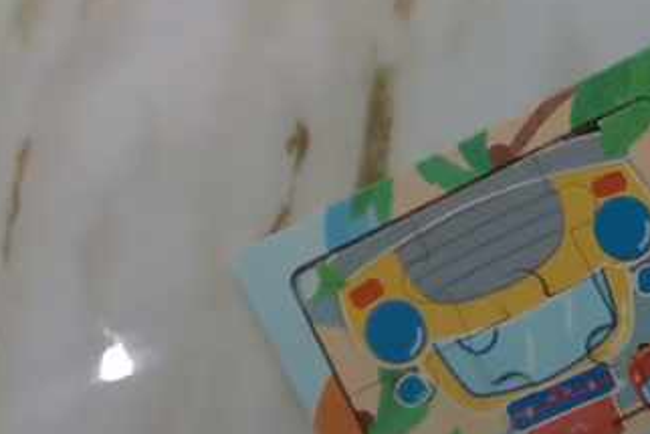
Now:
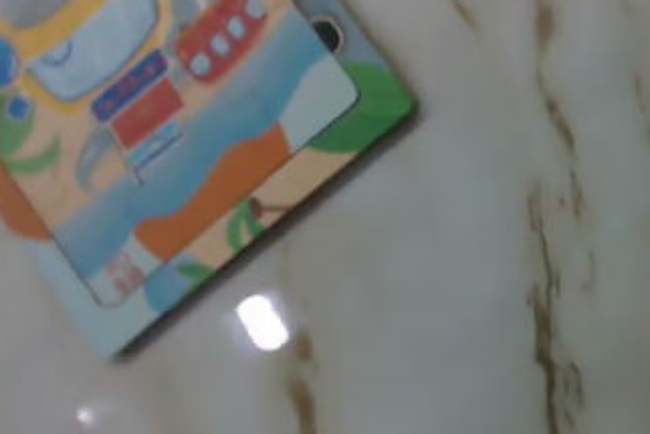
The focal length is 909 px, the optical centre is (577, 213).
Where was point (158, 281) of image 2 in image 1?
out of view
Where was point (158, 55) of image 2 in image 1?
[605, 370]
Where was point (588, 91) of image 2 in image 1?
out of view
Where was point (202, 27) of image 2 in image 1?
out of view
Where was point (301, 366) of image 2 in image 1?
out of view
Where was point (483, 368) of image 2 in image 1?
out of view
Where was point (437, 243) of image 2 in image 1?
out of view
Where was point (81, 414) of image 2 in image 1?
out of view
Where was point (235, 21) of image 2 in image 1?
out of view
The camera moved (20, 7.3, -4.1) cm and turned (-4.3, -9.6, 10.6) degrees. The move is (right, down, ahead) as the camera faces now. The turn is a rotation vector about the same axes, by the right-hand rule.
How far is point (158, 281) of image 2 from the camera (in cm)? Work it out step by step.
Same point in image 1: out of view, so can't triangulate
Depth ≈ 31.5 cm
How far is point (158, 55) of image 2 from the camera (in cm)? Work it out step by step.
Same point in image 1: (605, 370)
Lens distortion: small
With the camera's turn undone = (605, 370) rotated by (4.3, 9.6, -10.6) degrees = (781, 281)
Parallax in x = 781 − 158 = 623 px
Pixels from centre = 781 − 577 = 204 px
Depth = (focal length × move right − pixels from centre × move ahead) ÷ parallax = (909 × 20 − 204 × (-4.1)) ÷ 623 = (18180 − (-836.4)) ÷ 623 = 19016.4 ÷ 623 = 30.5 cm
